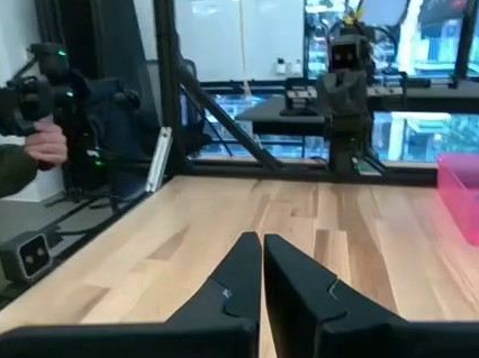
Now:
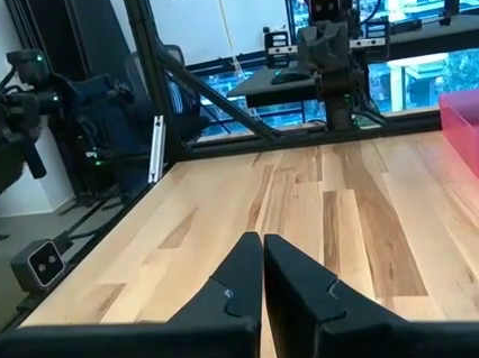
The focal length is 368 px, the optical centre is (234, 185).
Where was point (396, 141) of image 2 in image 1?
[392, 191]
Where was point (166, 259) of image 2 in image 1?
[154, 271]
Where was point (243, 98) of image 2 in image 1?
[249, 122]
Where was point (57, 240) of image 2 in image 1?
[47, 234]
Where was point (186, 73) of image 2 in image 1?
[198, 89]
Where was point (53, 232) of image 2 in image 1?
[37, 223]
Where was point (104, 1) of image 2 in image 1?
[129, 7]
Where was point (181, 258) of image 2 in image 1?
[169, 272]
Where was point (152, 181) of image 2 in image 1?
[149, 190]
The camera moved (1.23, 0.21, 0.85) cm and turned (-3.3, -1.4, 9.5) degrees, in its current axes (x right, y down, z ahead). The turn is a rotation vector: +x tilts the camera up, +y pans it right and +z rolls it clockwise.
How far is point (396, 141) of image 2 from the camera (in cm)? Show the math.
Match in image 1: (392, 191)
Lens distortion: small
Corrected for the turn = (392, 191) rotated by (3.3, 1.4, -9.5) degrees = (400, 143)
Disparity in x = 400 − 396 = 4 px, too small to triangulate
Estimated depth ≈ 67.1 cm
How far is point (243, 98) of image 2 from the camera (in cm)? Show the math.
Match in image 1: (249, 122)
Lens distortion: small
Corrected for the turn = (249, 122) rotated by (3.3, 1.4, -9.5) degrees = (246, 98)
Disparity in x = 246 − 243 = 3 px, too small to triangulate
Estimated depth ≈ 117.2 cm
